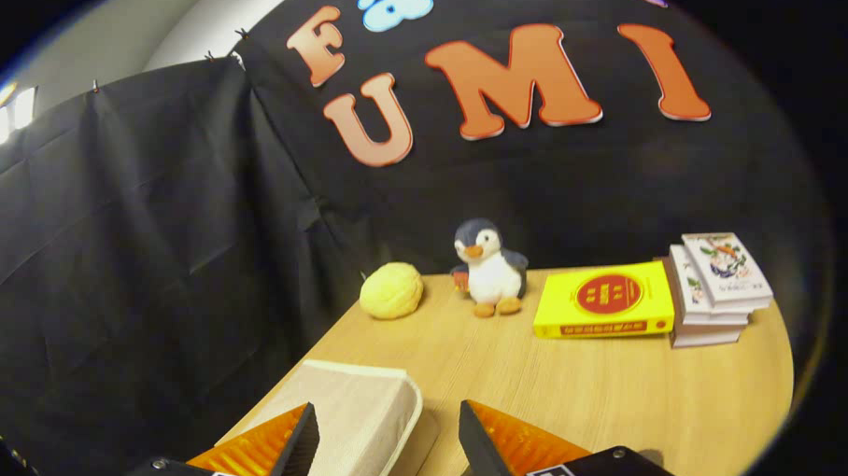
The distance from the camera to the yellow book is 456 millimeters.
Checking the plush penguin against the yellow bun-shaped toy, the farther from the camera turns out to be the yellow bun-shaped toy.
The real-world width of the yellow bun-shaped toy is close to 157 millimeters.
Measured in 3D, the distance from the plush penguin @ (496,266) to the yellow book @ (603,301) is 245 millimeters.
